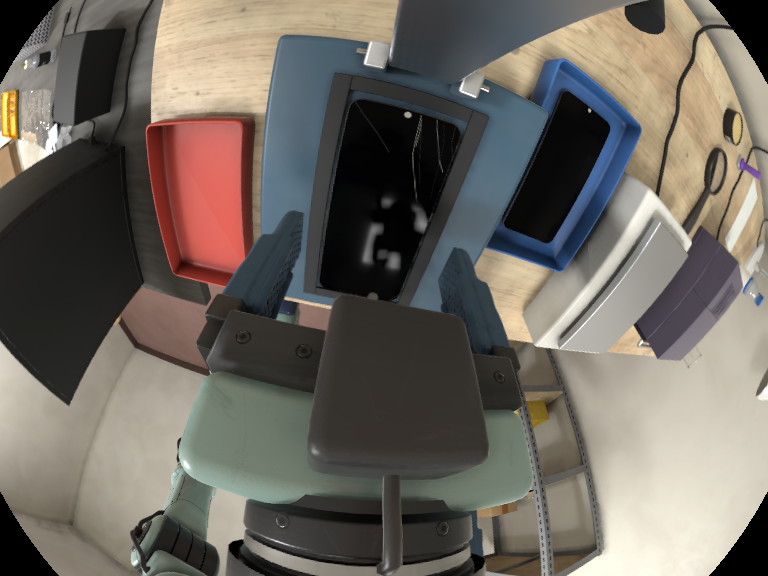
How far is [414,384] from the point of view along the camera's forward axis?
0.144ft

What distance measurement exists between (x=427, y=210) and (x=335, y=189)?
6.7cm

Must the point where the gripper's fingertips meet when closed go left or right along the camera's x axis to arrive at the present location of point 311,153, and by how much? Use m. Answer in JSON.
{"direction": "left", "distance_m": 0.045}

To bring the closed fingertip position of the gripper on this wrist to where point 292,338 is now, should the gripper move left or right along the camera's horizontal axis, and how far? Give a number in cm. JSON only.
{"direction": "left", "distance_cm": 2.1}

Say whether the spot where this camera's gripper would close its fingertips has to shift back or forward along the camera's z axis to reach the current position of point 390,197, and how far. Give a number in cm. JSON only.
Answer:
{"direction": "forward", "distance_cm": 1.9}

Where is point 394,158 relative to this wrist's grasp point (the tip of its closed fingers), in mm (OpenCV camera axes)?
(12, -60, 0)

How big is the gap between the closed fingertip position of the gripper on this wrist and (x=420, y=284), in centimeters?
9.0

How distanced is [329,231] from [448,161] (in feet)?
0.33

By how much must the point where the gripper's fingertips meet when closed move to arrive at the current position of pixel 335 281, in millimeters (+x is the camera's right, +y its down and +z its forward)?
(-38, 19, 71)

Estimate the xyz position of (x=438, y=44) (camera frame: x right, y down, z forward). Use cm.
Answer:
(2.1, -9.2, 6.7)

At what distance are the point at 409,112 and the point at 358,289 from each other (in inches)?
5.96

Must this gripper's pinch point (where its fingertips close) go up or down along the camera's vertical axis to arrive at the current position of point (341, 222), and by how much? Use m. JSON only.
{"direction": "up", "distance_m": 0.024}

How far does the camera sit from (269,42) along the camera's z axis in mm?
136

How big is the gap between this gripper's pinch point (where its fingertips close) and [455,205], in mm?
74

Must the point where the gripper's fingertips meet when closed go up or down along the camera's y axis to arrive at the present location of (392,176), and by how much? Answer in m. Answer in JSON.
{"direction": "up", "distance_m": 0.051}

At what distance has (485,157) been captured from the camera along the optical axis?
6.16 inches

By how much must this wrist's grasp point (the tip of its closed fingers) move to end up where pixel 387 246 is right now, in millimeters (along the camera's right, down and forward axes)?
(8, -8, 46)

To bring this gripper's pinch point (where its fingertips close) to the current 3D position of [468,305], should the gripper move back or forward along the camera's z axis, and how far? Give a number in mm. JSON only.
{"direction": "back", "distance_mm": 39}

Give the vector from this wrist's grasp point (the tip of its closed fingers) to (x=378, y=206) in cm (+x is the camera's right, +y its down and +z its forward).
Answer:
(0.1, -3.4, 2.4)

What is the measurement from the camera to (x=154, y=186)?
193 mm
